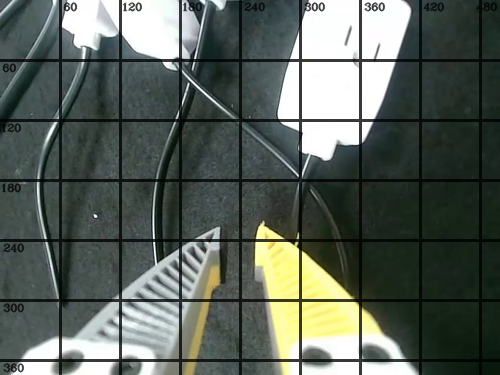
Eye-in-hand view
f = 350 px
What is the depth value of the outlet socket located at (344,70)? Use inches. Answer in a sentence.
It's roughly 4.6 in from the lens.

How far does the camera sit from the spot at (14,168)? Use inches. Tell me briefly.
Approximately 7.6 in.

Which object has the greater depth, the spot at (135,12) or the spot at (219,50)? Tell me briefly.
The spot at (219,50), I'd say.

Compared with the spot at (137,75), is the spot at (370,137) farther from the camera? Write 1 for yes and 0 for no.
0

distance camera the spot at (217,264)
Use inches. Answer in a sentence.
I'd estimate 4.5 in.

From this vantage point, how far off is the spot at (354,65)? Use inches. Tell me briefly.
Looks like 4.6 in.

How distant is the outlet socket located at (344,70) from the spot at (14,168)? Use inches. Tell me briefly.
Around 6.9 in, point to point.

